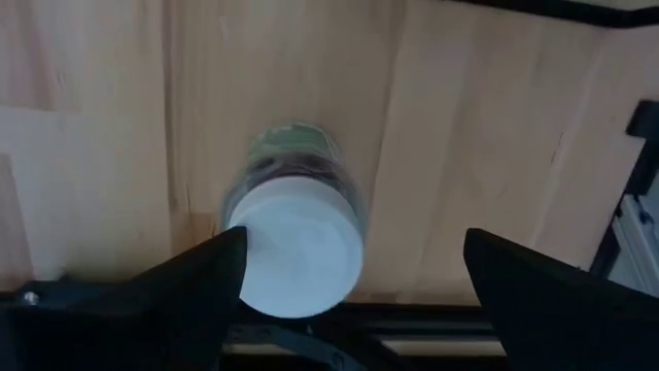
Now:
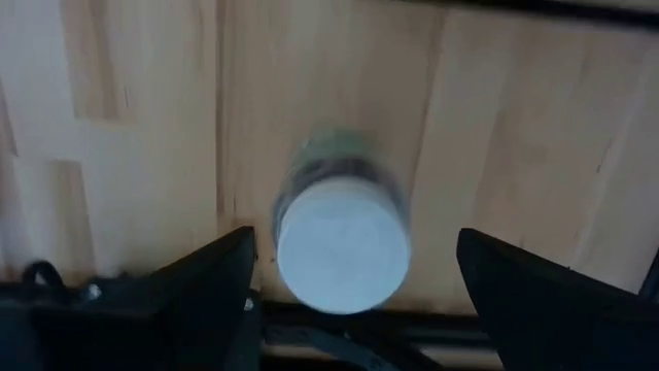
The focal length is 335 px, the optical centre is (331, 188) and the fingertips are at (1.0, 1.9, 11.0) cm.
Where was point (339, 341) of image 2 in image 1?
[302, 338]
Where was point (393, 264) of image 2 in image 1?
[345, 267]
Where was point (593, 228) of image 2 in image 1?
[546, 219]
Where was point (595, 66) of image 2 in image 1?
[550, 58]
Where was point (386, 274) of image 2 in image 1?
[337, 279]
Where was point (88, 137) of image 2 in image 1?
[17, 128]
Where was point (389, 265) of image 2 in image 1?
[341, 266]
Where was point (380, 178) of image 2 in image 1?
[334, 175]
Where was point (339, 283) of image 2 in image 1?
[290, 286]
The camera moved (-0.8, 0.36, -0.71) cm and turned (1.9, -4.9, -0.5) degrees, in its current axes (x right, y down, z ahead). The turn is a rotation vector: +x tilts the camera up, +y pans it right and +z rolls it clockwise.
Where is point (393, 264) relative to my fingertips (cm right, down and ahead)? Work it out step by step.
Match in image 1: (345, 267)
Lens distortion: small
With the camera's turn undone = (345, 267) rotated by (-1.9, 4.9, 0.5) degrees = (373, 280)
Parallax in x = 373 - 393 = -20 px
Pixels from centre = 373 - 331 = 42 px
Depth = (focal length × move right - pixels from centre × move ahead) / parallax = (335 × (-0.8) - 42 × (-0.71)) / (-20) = (-268 - (-29.82)) / (-20) = -238.18 / (-20) = 11.9 cm
Right of the camera = (x - centre x) × depth / focal length = (393 - 331) × 11.9 / 335 = 2.2 cm
Down from the camera = (y - centre y) × depth / focal length = (264 - 188) × 11.9 / 335 = 2.7 cm
From the fingertips = (right, down, depth) - fingertips = (2.2, 2.7, 11.9) - (1.0, 1.9, 11.0) = (1.2, 0.8, 0.9) cm
Would the fingertips close on that exact spot? maybe
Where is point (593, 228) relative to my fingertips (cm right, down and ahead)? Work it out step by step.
Match in image 1: (546, 219)
Lens distortion: small
With the camera's turn undone = (546, 219) rotated by (-1.9, 4.9, 0.5) degrees = (590, 235)
Parallax in y = 235 - 228 = 7 px, too small to triangulate
Estimated depth ≈ 25.5 cm
Right of the camera ≈ 20.2 cm
Down from the camera ≈ 3.1 cm
From the fingertips = (right, down, depth) - fingertips = (20.2, 3.1, 25.5) - (1.0, 1.9, 11.0) = (19.2, 1.2, 14.5) cm
Would the fingertips close on that exact spot? no
